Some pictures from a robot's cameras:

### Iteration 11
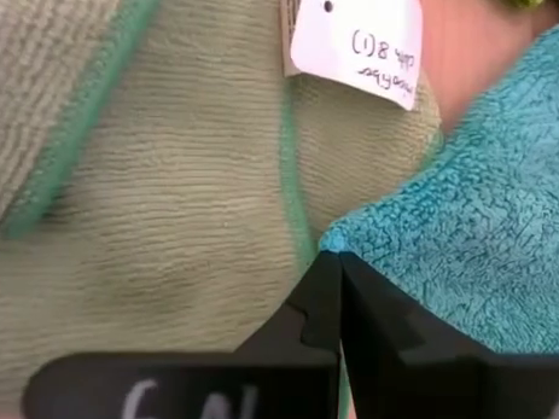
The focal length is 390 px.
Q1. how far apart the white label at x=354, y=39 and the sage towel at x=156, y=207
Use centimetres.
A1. 7.1 cm

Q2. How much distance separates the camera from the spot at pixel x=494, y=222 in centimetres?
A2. 13.5 cm

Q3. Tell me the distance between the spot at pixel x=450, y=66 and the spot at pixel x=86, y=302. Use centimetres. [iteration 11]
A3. 15.1 cm

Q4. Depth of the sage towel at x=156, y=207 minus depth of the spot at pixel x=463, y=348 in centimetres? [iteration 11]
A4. 4.2 cm


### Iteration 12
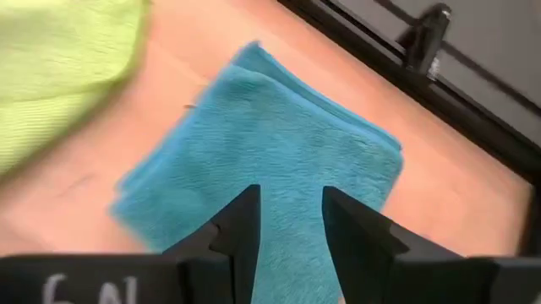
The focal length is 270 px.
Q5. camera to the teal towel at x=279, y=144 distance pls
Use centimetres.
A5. 19.3 cm

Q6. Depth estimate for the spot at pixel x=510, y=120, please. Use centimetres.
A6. 24.1 cm

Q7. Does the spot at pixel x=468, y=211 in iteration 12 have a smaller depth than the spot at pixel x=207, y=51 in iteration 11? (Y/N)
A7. N

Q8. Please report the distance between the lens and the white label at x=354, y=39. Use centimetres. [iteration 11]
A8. 10.9 cm

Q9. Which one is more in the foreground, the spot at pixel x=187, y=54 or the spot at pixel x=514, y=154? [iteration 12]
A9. The spot at pixel x=187, y=54

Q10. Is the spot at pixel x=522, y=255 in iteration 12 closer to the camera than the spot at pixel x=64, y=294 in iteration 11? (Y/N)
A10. N

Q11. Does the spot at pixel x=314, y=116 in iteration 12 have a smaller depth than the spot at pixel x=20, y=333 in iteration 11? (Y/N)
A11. N

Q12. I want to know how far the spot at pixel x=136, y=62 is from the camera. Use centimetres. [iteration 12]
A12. 19.5 cm

